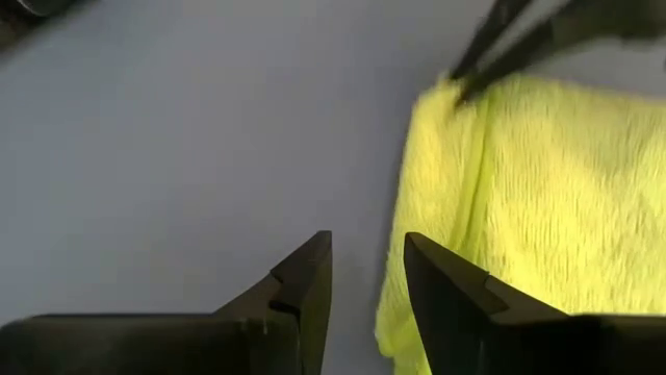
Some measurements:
(1) What's the depth of the point at (210, 176) in this frame? In centimetres, please.
Solution: about 16.4 centimetres
(2) From the camera, how far is the point at (543, 222)? In centimetres, please.
Solution: about 17.3 centimetres
(3) Which of these two is further from the camera: the point at (637, 358), the point at (316, 279)?
Solution: the point at (316, 279)
(4) What's the distance to the point at (18, 70) from the camera position? In centimetres, please.
Solution: about 16.8 centimetres
(5) What is the Euclidean distance between the point at (316, 279) and the point at (566, 223)? In centimetres, please.
Solution: about 16.1 centimetres
(6) Give me the depth of the point at (196, 180). In centimetres, please.
Solution: about 16.2 centimetres
